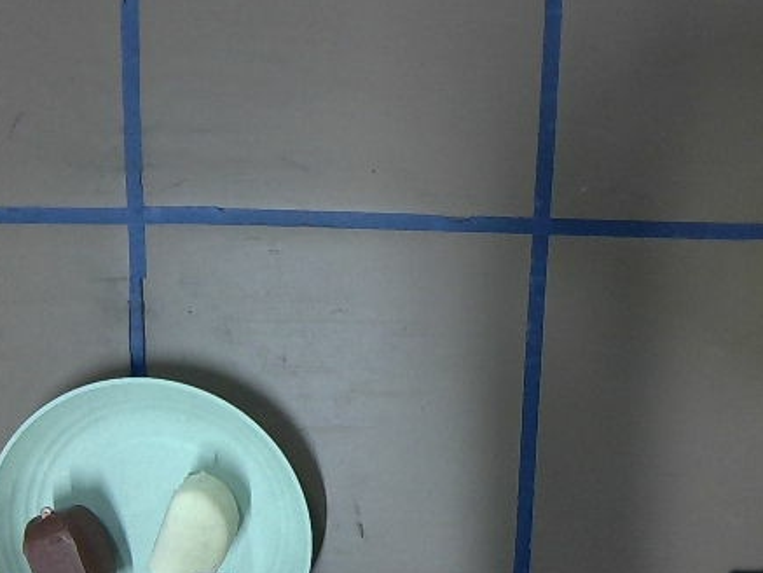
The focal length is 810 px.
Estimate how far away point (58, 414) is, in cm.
47.8
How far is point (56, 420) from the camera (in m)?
0.480
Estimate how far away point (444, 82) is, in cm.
46.5
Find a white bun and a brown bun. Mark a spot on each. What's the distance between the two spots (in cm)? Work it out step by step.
White bun: pixel (194, 526), depth ≈ 46.5 cm
Brown bun: pixel (68, 559), depth ≈ 46.5 cm
Offset across the image ≈ 7.5 cm
Depth offset = 46.5 - 46.5 = 0.0 cm
Distance = √(offset across the image² + depth offset²) = √(7.5² + 0.0²) = 7.5 cm
